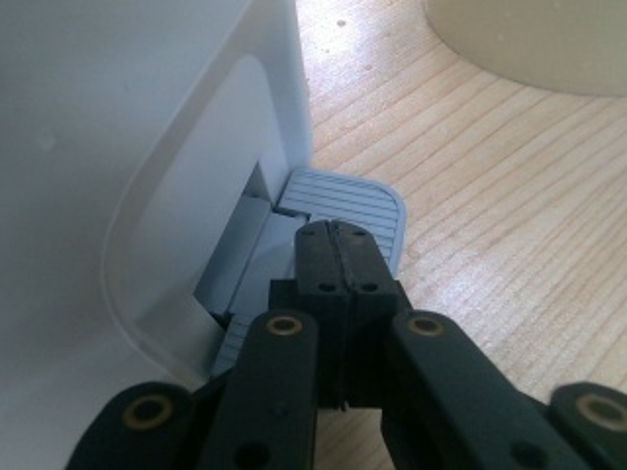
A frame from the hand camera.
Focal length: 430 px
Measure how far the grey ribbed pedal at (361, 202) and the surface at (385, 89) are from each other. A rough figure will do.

7 cm.

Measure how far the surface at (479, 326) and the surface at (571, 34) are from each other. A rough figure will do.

10 cm.

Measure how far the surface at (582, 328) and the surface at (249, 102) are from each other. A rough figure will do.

10 cm.

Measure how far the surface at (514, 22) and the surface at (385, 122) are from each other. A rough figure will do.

5 cm.

